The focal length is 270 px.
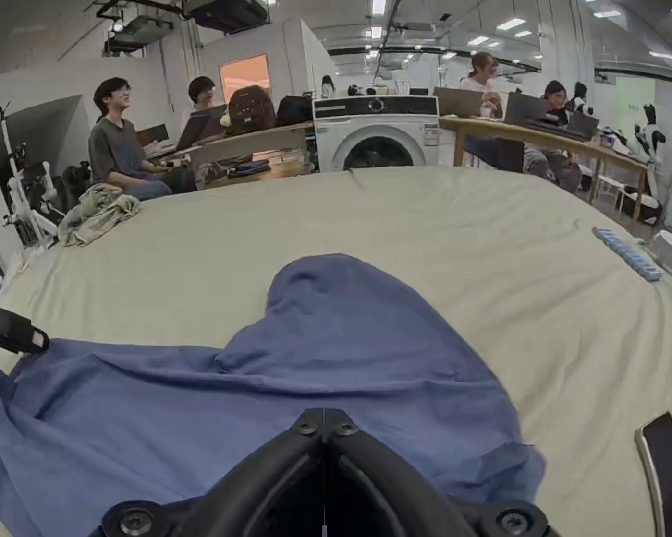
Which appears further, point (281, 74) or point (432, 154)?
point (281, 74)

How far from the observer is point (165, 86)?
4.338m

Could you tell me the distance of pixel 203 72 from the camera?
467.5 cm

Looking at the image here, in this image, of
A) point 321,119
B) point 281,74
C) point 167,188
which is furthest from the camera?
point 281,74

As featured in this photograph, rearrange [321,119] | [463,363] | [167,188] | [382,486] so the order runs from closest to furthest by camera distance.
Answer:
[382,486], [463,363], [321,119], [167,188]

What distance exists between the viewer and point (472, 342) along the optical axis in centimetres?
23.5

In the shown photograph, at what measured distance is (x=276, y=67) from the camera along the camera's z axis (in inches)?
189.54

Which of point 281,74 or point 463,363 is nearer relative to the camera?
point 463,363

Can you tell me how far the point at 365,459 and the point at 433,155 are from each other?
138.6 cm

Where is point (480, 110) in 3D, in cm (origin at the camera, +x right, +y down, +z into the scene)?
(89.8, -99.7, 138.1)

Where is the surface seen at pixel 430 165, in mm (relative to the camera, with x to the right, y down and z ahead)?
(468, -515, 1251)

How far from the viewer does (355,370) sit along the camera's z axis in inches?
8.41

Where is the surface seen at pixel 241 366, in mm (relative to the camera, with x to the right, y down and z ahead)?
(-84, 87, 223)

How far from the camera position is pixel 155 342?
0.873 feet

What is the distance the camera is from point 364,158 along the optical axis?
1.289m

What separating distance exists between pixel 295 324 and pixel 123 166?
1.770 metres

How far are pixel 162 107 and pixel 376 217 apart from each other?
21.071 feet

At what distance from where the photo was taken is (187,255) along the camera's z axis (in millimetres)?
452

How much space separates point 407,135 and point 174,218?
41.59 inches

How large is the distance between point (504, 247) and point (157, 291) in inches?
21.35

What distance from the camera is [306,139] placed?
1.374 meters

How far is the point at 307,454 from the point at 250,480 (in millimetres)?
21
